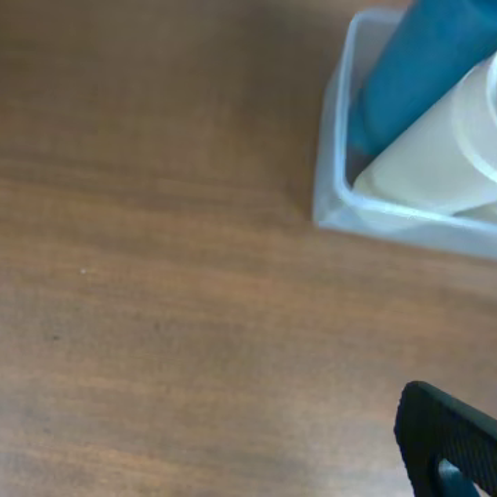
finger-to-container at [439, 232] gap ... 0.36 m
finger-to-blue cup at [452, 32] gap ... 0.31 m
